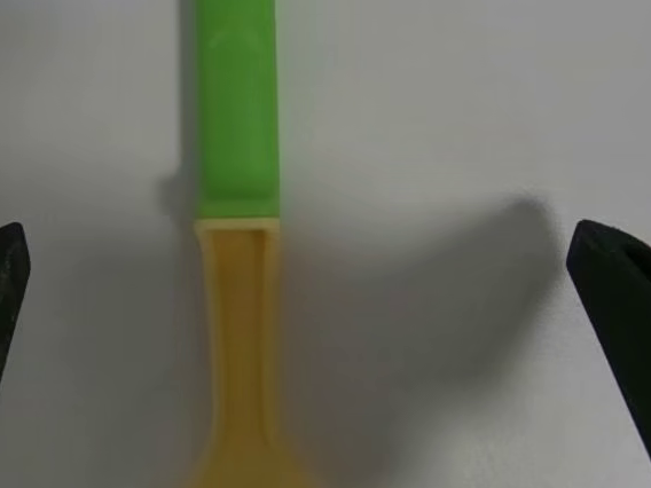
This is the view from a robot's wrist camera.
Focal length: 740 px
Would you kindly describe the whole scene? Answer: A utensil-like object with a green upper section and a yellow lower section lies on a plain, light grey surface. Dark gripper fingertips are visible at the left and right edges of the photo. Soft shadows fall across the surface, and the lower part of the object is blurry.
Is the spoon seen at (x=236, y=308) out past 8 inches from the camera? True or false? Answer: false
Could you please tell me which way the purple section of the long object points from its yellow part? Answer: The section that joins the yellow part is green rather than purple, and it extends towards the top of the photo.
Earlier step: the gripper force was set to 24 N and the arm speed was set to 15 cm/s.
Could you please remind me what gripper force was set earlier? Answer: The gripper force was set to 24 N.
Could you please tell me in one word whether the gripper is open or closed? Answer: Open
